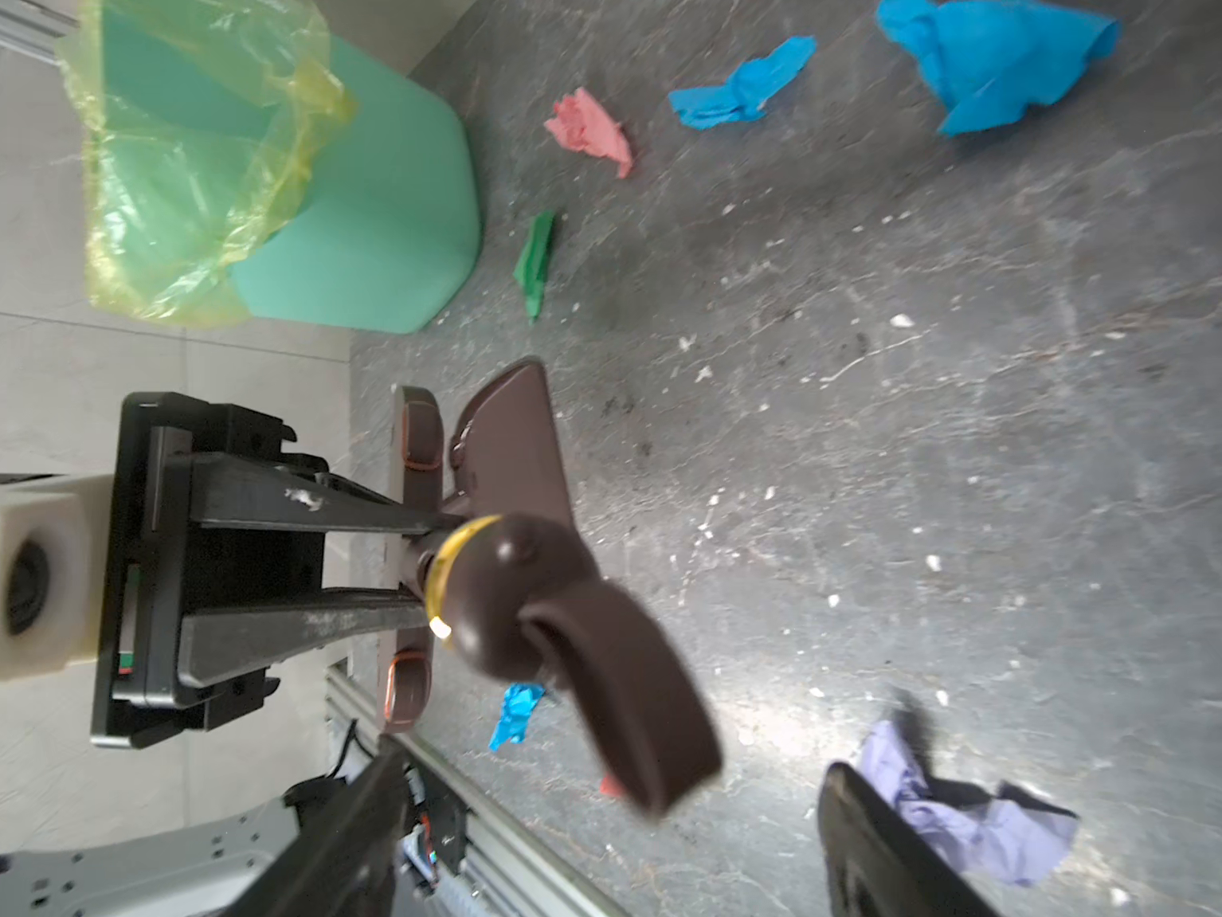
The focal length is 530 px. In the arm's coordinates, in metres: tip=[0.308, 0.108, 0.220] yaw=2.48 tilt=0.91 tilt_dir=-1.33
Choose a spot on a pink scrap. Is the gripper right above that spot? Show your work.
Pink scrap: at (583, 127)
Spot straight below the gripper: (928, 611)
Offset right in the picture ≈ -0.210 m
Offset up in the picture ≈ 0.300 m
Picture right, in the arm's axes = (cos(yaw), sin(yaw)) = (cos(2.48), sin(2.48)) = (-0.789, 0.614)
Picture up, in the arm's axes = (-sin(yaw), cos(yaw)) = (-0.614, -0.789)
Move = offset right * picture right + offset up * picture up = -0.210 * (-0.789, 0.614) + 0.300 * (-0.614, -0.789) = (-0.019, -0.366) m
Goal = tip + move = (0.308, 0.108) + (-0.019, -0.366) = (0.289, -0.258) m
Length of the move = sqrt((-0.019)^2 + (-0.366)^2) = 0.366 m
Lined up (within 0.02 m)? 0.366 >= 0.02, so no
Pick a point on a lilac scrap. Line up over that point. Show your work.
Lilac scrap: at (997, 838)
Spot straight below the gripper: (928, 611)
Offset right in the picture ≈ 0.025 m
Offset up in the picture ≈ -0.084 m
Picture right, in the arm's axes = (cos(yaw), sin(yaw)) = (cos(2.48), sin(2.48)) = (-0.789, 0.614)
Picture up, in the arm's axes = (-sin(yaw), cos(yaw)) = (-0.614, -0.789)
Move = offset right * picture right + offset up * picture up = 0.025 * (-0.789, 0.614) + (-0.084) * (-0.614, -0.789) = (0.032, 0.082) m
Goal = tip + move = (0.308, 0.108) + (0.032, 0.082) = (0.340, 0.190) m
Length of the move = sqrt(0.032^2 + 0.082^2) = 0.088 m
Lined up already (within 0.02 m)? 0.088 >= 0.02, so no
